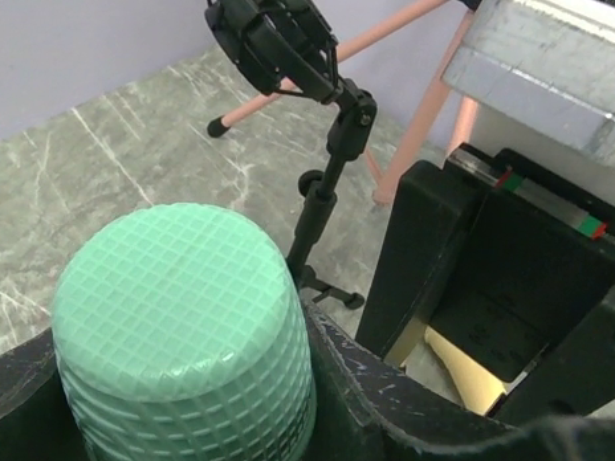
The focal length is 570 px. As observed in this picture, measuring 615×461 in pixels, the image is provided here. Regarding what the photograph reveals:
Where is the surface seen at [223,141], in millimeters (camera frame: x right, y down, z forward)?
(-99, -104, 662)

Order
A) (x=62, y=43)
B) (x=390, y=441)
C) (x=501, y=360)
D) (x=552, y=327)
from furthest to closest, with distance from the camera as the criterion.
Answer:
(x=62, y=43), (x=501, y=360), (x=552, y=327), (x=390, y=441)

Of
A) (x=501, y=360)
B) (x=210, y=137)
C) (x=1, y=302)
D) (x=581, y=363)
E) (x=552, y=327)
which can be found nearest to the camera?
(x=581, y=363)

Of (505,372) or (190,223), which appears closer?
(190,223)

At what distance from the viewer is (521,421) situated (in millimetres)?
179

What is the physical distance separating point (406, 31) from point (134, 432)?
2.506ft

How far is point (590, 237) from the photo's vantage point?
164 mm

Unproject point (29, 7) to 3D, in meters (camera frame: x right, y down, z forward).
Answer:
(-0.260, -0.210, 0.509)

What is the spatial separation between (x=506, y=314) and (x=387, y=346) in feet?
0.139

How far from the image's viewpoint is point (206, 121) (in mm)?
680

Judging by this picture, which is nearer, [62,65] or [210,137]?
[62,65]

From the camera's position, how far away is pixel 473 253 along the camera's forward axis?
0.643 ft

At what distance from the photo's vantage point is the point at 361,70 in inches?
32.75

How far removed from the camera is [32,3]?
511mm

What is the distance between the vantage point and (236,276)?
88 millimetres

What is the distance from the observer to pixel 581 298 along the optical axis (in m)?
0.178

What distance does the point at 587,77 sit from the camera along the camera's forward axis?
4.74 inches

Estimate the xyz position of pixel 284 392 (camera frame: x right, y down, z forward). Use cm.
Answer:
(-0.4, 2.6, 9.1)

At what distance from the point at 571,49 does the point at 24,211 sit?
0.494 m

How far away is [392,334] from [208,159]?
46.9 centimetres

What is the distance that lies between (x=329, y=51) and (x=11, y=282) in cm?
33.2

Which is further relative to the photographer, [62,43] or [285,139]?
[285,139]

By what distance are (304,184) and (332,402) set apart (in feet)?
1.014
